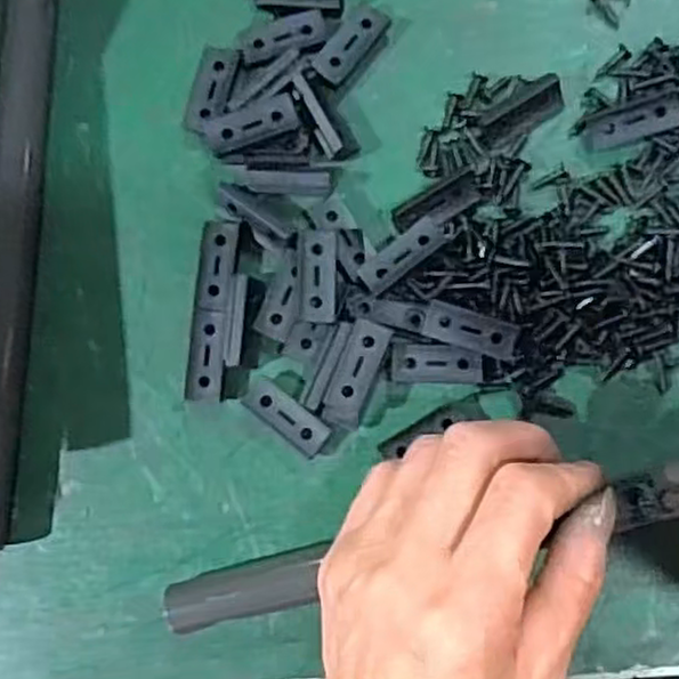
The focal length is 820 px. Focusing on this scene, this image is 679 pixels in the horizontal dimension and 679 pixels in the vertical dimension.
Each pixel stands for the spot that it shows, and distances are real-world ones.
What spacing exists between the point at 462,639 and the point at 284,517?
4.59 inches

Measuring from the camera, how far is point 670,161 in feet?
1.022

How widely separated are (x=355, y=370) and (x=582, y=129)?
5.14 inches

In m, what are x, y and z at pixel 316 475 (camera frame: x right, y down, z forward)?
(-0.008, 0.052, 0.315)

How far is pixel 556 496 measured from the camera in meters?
0.232

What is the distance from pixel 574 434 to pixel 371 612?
11.3 centimetres

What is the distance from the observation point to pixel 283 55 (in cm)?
33.2

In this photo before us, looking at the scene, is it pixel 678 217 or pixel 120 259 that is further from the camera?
pixel 120 259

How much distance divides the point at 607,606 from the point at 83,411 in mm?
214

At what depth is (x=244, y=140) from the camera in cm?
31.9

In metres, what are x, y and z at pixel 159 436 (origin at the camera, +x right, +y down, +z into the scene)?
(-0.069, 0.038, 0.328)

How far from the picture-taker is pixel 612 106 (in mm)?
315

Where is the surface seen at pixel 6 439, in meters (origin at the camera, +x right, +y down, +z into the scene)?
(-0.125, 0.039, 0.326)

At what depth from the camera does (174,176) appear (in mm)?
340

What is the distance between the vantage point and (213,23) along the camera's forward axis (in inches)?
13.63

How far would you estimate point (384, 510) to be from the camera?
25.7 centimetres

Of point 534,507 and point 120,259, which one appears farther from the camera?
point 120,259

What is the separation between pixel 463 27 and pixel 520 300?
0.385 feet

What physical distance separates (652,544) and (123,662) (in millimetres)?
203

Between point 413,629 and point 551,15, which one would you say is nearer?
point 413,629

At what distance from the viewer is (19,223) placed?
341 mm

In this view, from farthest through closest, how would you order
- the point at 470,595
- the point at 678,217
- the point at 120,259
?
the point at 120,259
the point at 678,217
the point at 470,595

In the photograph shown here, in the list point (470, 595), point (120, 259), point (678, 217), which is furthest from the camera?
point (120, 259)
